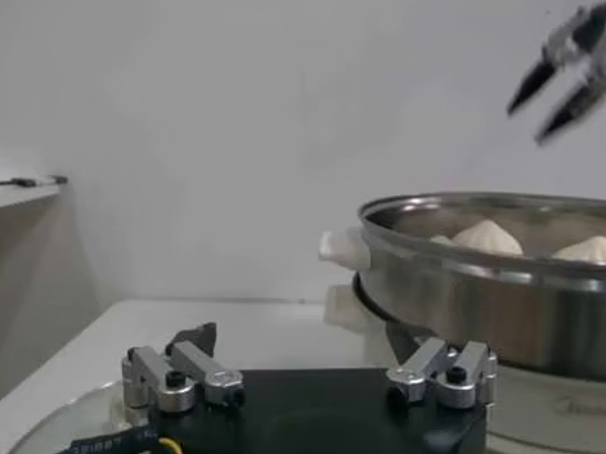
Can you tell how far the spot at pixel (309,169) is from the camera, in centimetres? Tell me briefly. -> From where the picture was taken, the spot at pixel (309,169) is about 69.0 centimetres away.
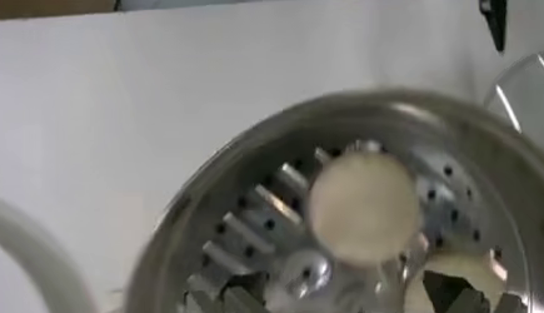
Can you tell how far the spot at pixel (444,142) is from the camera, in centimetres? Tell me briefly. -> From where the picture was taken, the spot at pixel (444,142) is about 28.4 centimetres away.
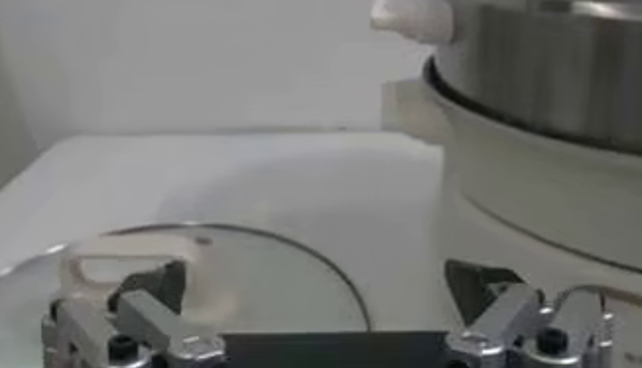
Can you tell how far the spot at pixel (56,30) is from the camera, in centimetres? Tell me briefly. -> From where the picture was taken, the spot at pixel (56,30) is about 70.4 centimetres away.
